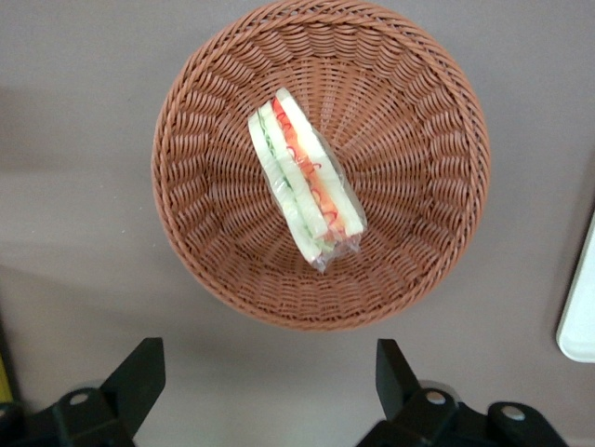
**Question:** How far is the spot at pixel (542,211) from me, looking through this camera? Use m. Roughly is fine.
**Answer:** ~0.37 meters

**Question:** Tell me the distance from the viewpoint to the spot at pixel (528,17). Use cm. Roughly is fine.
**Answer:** ~31 centimeters

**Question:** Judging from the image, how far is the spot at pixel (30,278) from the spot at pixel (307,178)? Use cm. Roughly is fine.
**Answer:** ~37 centimeters

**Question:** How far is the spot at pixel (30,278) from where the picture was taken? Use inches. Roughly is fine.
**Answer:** ~17 inches

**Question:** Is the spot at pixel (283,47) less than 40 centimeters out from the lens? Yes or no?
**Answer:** Yes

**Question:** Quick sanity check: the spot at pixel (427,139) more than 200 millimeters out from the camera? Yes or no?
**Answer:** Yes

